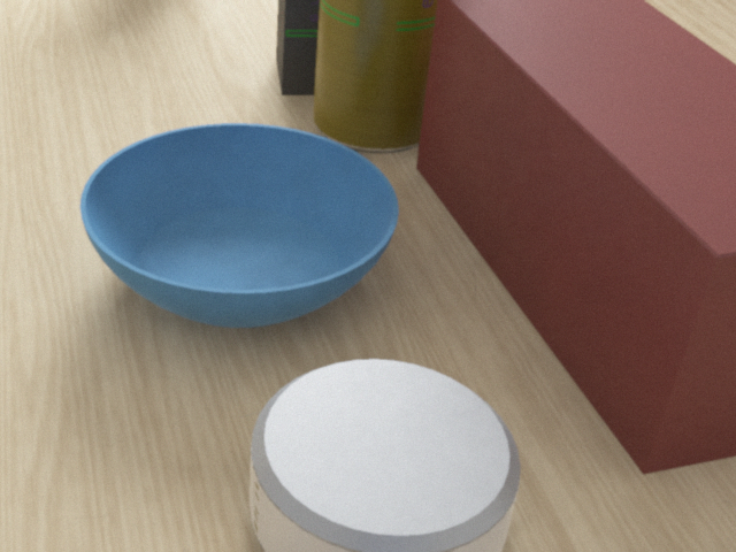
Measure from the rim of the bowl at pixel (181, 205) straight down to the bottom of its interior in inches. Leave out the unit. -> 1.3
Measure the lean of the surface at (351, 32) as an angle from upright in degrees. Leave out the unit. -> 0
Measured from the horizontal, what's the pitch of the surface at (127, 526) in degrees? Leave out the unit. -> 0
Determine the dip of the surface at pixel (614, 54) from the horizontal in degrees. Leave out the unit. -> 0
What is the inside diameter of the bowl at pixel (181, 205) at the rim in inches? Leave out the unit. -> 5.0
